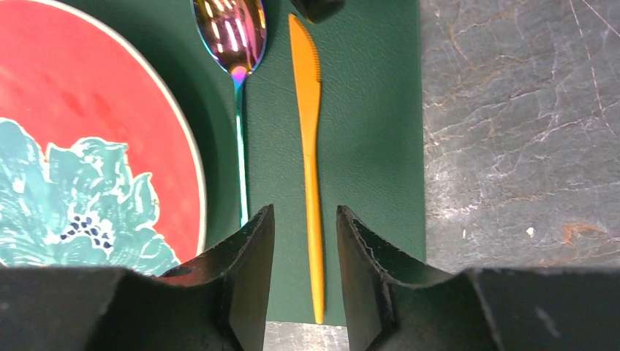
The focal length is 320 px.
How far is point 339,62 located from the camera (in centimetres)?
16.9

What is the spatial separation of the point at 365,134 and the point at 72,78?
185mm

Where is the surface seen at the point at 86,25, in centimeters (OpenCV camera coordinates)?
(-12.1, -8.2, 17.0)

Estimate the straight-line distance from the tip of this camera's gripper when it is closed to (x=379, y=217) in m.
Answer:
0.059

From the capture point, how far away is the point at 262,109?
0.186 meters

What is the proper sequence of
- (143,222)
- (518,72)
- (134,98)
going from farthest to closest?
(143,222)
(134,98)
(518,72)

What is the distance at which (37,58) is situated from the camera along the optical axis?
7.63 inches

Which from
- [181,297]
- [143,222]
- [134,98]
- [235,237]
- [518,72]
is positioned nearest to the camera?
[181,297]

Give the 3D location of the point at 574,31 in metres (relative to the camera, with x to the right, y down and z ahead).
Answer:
(0.120, -0.066, 0.142)

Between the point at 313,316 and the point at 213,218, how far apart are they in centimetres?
9.8

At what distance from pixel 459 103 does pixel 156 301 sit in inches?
6.47

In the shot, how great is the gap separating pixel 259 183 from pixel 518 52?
0.509 feet

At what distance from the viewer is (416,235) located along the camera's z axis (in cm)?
18.6

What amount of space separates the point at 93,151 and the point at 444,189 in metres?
0.225

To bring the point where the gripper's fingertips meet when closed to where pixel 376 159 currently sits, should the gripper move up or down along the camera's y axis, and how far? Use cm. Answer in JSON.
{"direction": "up", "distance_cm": 2.6}

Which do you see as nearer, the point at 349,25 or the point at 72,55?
the point at 349,25

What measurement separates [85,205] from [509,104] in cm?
27.7

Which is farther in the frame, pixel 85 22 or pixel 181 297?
pixel 85 22

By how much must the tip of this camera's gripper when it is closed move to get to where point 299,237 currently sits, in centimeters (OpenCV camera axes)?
(-0.4, 2.3, 5.7)

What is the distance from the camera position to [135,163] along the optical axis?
20.6cm

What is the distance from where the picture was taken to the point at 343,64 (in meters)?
0.169

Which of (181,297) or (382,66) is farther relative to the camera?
(382,66)

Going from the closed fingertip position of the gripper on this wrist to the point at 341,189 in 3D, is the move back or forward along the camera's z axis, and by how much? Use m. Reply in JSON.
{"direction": "forward", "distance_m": 0.040}

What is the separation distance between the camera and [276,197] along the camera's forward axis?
20.1 cm

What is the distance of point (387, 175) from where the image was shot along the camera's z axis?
180 millimetres

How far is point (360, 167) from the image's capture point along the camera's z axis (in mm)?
182

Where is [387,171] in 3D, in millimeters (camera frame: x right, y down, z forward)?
(45, -3, 179)
